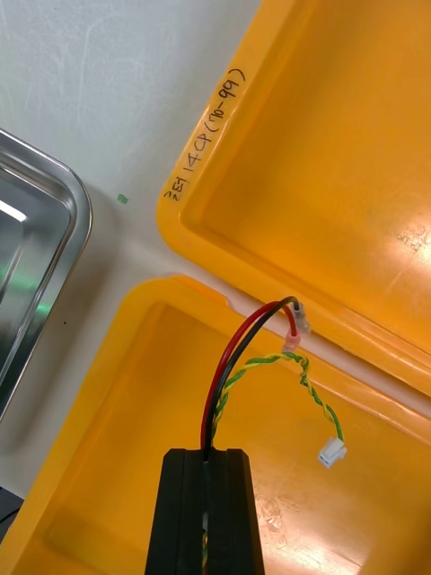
The estimated width of the white plug @ (331,455) is 0.016m.
Measured along its longest side, the white plug @ (331,455) is about 0.026m.
The camera is separated from the white plug @ (331,455) by 0.284m.
